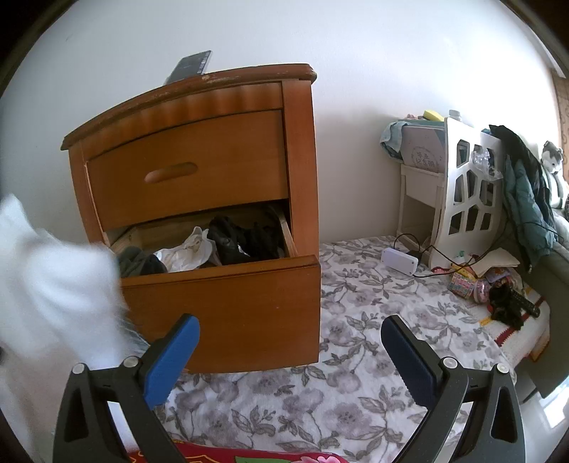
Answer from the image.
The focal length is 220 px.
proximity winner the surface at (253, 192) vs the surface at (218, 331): the surface at (218, 331)
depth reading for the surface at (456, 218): 54.2 centimetres
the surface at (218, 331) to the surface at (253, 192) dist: 22.4 centimetres
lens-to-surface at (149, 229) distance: 44.4 centimetres
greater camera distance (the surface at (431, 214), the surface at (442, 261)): the surface at (431, 214)
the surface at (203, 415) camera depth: 27.3 centimetres
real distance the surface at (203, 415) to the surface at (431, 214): 101.9 centimetres
